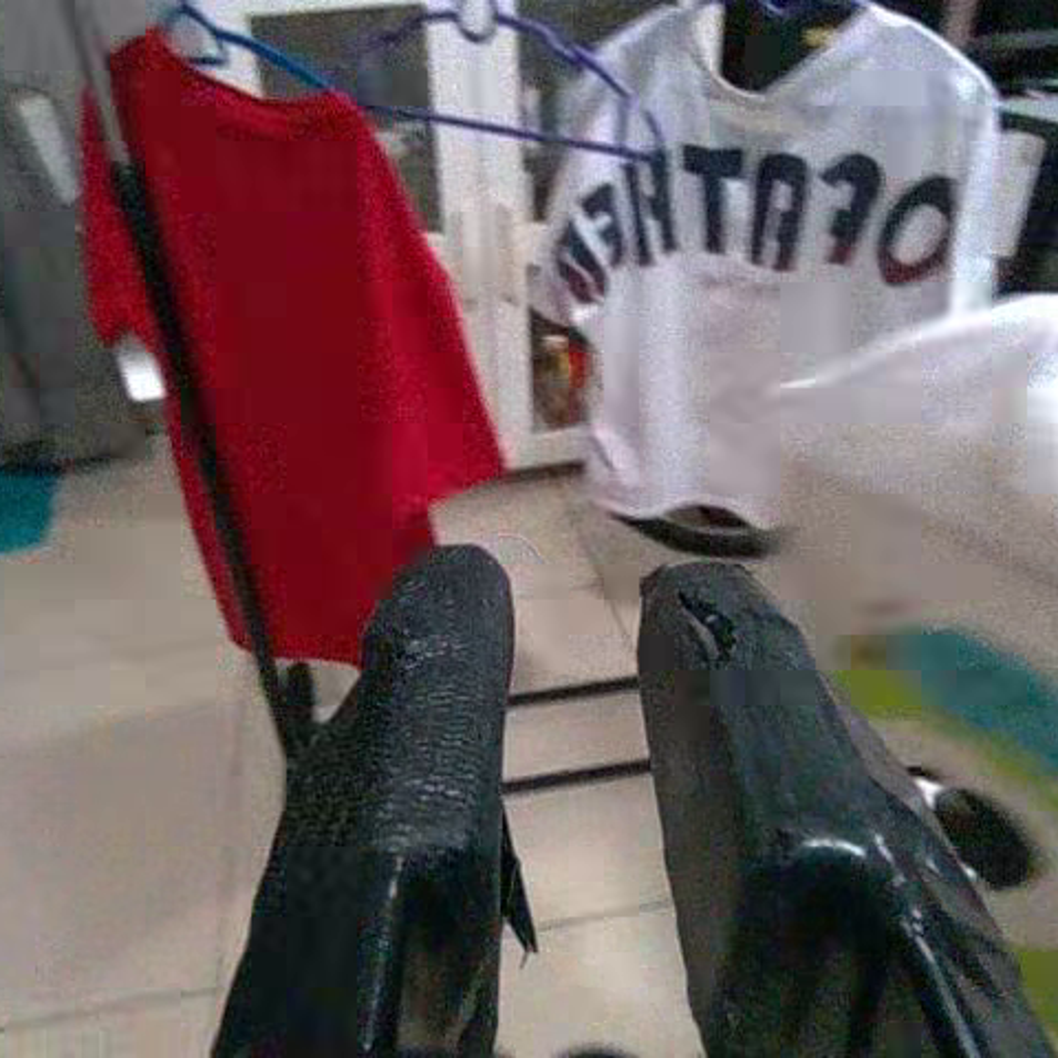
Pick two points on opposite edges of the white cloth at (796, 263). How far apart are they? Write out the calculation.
True span ≈ 38.6 cm
Edges: (542, 252), (989, 272)
Span in the image = √((989 - 542)² + (272 - 252)²) = 447 px
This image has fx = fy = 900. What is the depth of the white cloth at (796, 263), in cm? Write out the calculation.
Distance from the camera = focal length · true span / span in the image = 900 · 38.6 / 447 = 77.7 cm
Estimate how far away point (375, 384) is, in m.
0.65
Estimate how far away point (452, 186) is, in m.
1.23
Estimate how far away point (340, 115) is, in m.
0.56
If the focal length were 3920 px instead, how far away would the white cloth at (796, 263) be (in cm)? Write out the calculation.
Distance from the camera = focal length · true span / span in the image = 3920 · 38.6 / 447 = 338.5 cm
